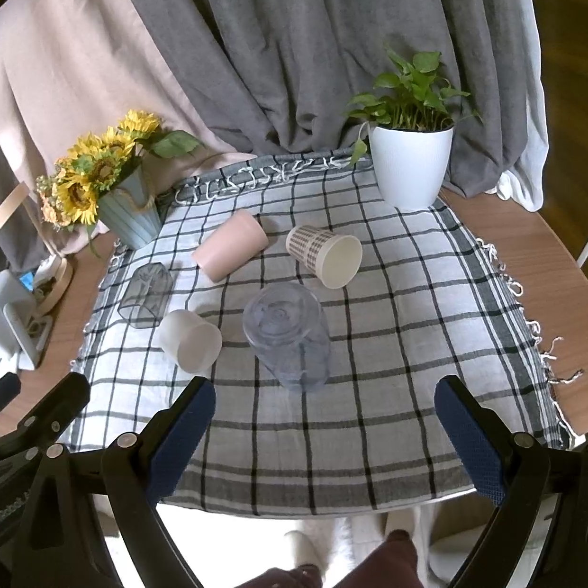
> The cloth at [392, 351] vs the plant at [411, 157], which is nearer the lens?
The cloth
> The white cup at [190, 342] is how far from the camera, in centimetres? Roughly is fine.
About 31 cm
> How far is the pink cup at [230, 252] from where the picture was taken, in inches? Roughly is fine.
About 16 in
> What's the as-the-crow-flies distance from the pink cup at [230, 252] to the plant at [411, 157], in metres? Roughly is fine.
About 0.31 m
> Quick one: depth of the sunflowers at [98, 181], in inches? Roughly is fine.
About 13 in
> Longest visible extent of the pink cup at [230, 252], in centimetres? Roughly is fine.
About 11 cm
